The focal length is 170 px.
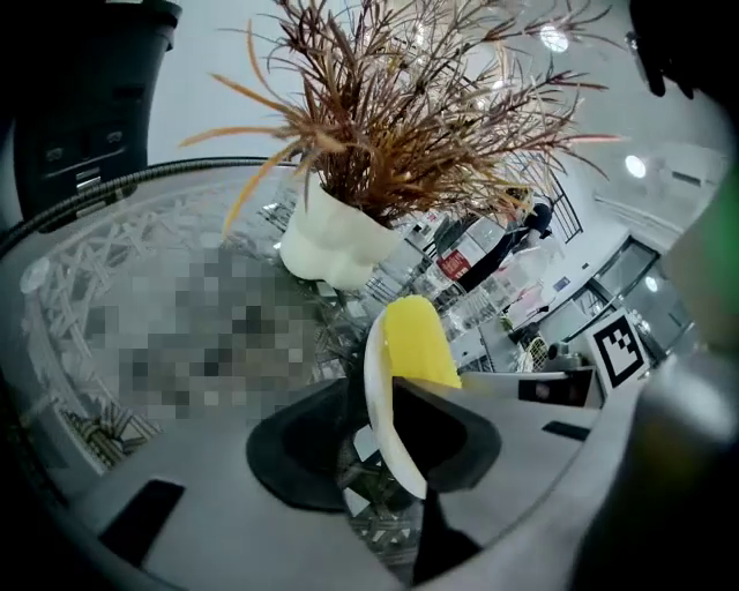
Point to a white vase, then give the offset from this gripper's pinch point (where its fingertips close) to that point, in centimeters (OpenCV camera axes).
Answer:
[330,244], offset (-3.9, -9.1, 1.4)

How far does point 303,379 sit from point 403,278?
0.255 meters

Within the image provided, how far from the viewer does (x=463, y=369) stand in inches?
9.91

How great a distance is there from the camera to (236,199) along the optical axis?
17.5cm

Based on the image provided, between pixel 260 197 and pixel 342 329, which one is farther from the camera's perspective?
pixel 260 197

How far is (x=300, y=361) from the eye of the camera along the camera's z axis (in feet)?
0.402

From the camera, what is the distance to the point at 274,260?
164 millimetres

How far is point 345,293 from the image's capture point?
20.1cm

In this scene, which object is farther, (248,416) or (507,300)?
(507,300)

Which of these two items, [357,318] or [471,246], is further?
[471,246]

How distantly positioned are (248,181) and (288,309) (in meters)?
0.236

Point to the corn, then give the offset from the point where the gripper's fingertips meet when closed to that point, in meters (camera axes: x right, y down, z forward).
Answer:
[416, 341], offset (0.021, -0.023, 0.001)

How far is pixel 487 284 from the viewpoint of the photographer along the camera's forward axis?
0.886 feet

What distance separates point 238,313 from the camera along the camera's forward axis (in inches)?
4.42

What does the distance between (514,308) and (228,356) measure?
20.890 ft

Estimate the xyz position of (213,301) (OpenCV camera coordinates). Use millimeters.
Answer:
(-119, 5, 103)

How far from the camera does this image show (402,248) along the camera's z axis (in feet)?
1.423

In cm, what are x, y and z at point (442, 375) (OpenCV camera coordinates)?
(4.6, 5.4, 10.5)

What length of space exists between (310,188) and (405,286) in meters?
0.240
